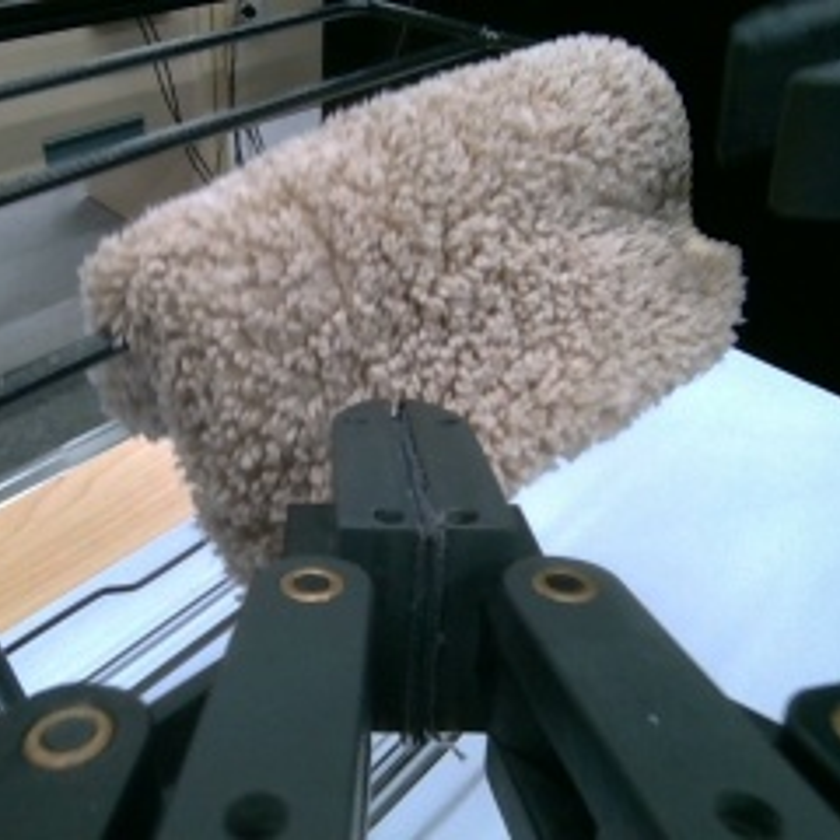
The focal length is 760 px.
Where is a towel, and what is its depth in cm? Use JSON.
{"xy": [414, 285], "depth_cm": 14.0}
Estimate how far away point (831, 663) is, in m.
0.366
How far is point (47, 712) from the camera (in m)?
0.058
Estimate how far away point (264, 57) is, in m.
1.482
